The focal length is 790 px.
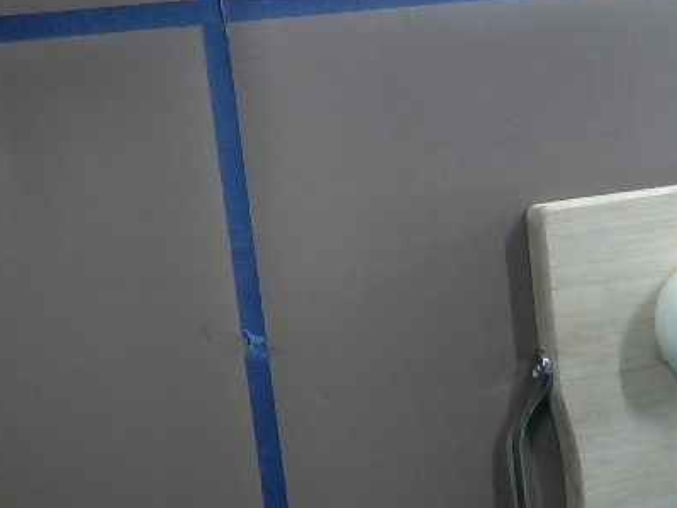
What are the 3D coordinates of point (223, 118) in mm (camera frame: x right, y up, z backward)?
(-46, 54, -317)

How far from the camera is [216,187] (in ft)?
1.043

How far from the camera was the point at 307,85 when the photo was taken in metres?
0.321

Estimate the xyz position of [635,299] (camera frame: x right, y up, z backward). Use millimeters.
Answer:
(124, -19, -330)

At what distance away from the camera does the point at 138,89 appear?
0.311 metres

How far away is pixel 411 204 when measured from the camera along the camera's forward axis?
330mm

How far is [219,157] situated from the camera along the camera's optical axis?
12.50 inches

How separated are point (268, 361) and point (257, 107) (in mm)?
103

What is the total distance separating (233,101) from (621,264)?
0.569 feet

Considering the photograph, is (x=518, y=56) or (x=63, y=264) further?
(x=518, y=56)

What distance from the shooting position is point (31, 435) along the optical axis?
12.36 inches

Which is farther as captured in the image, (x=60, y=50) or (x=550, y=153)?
(x=550, y=153)

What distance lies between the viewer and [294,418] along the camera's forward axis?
12.93 inches

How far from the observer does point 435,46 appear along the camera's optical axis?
0.327 m

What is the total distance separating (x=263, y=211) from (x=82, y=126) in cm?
7.8

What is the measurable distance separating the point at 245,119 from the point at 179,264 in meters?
0.064

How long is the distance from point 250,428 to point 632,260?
173mm

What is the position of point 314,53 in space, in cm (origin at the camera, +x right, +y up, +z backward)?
(-1.0, 8.1, -32.0)

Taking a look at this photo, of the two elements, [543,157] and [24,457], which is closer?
[24,457]

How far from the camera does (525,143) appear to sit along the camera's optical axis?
0.335 meters

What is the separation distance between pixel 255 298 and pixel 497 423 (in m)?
0.118
